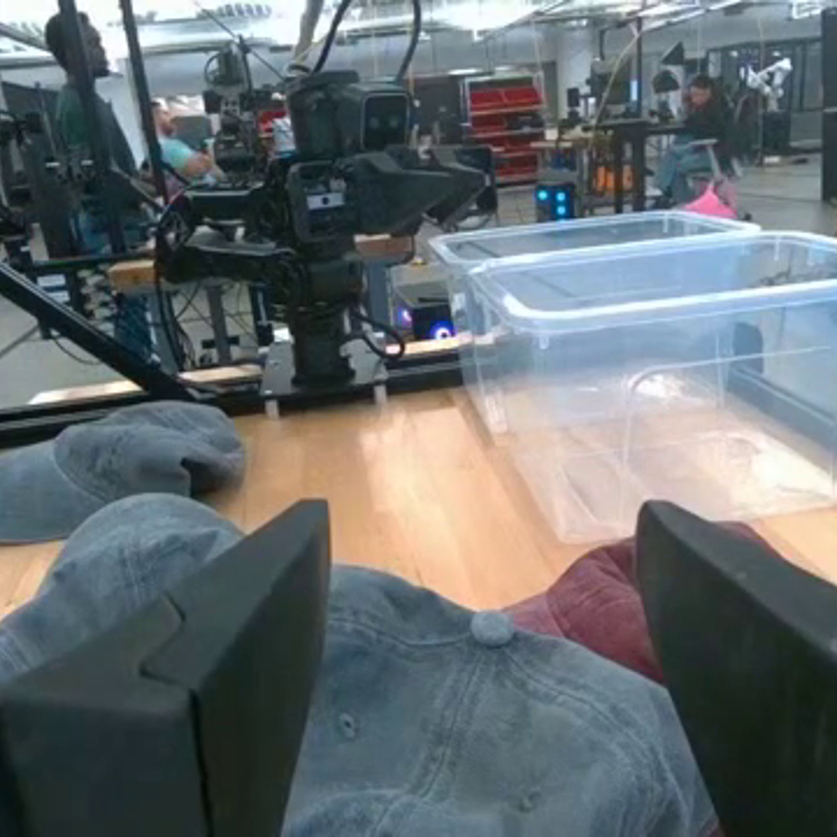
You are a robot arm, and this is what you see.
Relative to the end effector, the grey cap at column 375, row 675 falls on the left.
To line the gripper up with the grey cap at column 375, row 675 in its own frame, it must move 115 millimeters down.
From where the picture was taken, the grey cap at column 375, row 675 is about 253 millimeters away.
